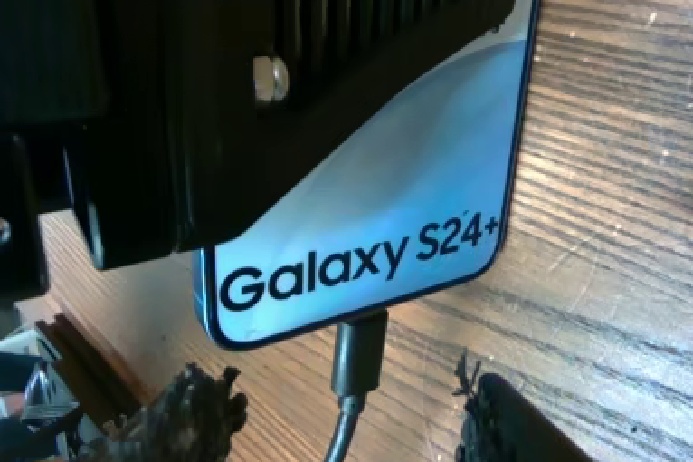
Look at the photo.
[INFO] L/R offset from the fingertips to the phone near column 384, row 231: Right 0.7 cm
[INFO] viewer distance to the phone near column 384, row 231: 12.5 cm
[INFO] wrist cam up-down from the gripper's centerline to the phone near column 384, row 231: Up 1.0 cm
